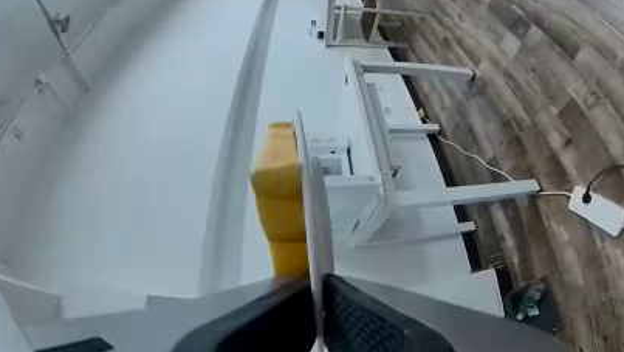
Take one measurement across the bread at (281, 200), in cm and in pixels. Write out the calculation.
Physical size ≈ 2.0 cm
Edges: (255, 202), (302, 199)
Apparent size = √((302 − 255)² + (202 − 199)²) = 47 px
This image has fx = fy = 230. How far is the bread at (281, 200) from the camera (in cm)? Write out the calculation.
Depth = focal length × physical size ÷ apparent size = 230 × 2.0 ÷ 47 = 9.8 cm
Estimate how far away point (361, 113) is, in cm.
89.2
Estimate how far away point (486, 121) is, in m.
1.120
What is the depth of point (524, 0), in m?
0.763
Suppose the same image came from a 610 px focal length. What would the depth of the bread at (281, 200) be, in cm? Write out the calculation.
Depth = focal length × physical size ÷ apparent size = 610 × 2.0 ÷ 47 = 26.0 cm
